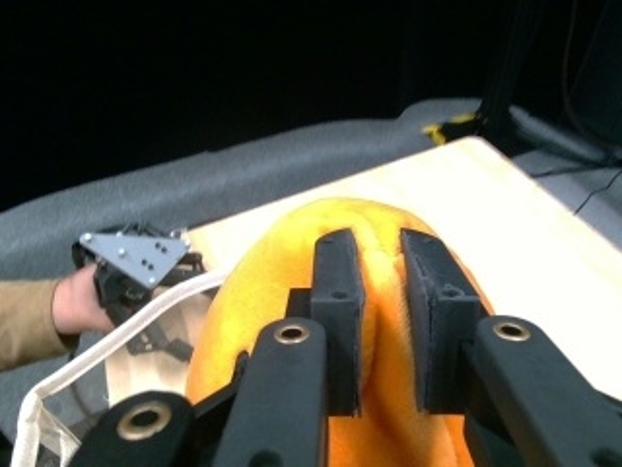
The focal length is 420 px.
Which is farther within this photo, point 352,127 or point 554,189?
point 352,127

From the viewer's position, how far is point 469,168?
620 millimetres

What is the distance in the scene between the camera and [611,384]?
38.8 centimetres

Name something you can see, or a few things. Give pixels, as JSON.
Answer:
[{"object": "plush toy", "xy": [259, 271]}]

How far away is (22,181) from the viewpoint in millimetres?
1538

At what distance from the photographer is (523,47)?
1.439m

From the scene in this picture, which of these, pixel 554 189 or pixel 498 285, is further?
pixel 554 189

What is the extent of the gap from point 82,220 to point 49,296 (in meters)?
1.276

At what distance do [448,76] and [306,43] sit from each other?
2.419ft

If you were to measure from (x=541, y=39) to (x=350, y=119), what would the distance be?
805 millimetres

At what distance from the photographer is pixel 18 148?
1.460 meters

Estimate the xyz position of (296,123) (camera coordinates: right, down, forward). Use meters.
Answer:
(-0.060, -0.475, 1.835)

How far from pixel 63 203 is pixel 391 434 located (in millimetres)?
1818

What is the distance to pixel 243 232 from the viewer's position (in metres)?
0.572

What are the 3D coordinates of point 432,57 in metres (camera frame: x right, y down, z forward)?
(0.542, -0.783, 1.842)

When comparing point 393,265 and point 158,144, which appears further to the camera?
point 158,144

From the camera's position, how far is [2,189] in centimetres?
152.7

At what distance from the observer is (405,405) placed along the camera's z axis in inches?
3.28
